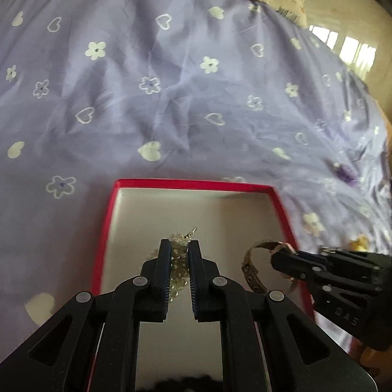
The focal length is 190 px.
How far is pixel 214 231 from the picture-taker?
0.214 m

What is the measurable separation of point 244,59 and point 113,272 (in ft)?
1.601

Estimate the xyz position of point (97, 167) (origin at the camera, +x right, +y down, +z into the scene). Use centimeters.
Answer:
(-13.6, -4.1, 23.1)

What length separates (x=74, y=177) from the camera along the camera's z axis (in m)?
0.208

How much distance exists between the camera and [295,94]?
405 mm

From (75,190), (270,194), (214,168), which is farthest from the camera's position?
(214,168)

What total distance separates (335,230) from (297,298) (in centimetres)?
17.1

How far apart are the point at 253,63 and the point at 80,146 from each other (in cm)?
42.5

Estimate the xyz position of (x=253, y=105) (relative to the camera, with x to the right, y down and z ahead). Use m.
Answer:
(0.142, -0.214, 0.391)

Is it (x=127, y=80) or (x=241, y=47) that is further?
(x=241, y=47)

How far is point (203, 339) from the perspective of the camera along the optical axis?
134mm

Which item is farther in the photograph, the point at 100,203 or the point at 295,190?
the point at 295,190

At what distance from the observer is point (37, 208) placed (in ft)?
0.536

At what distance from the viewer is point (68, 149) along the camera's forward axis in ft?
0.755

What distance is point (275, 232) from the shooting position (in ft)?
0.723

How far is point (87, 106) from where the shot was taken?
267 millimetres

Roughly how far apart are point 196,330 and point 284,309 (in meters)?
0.120
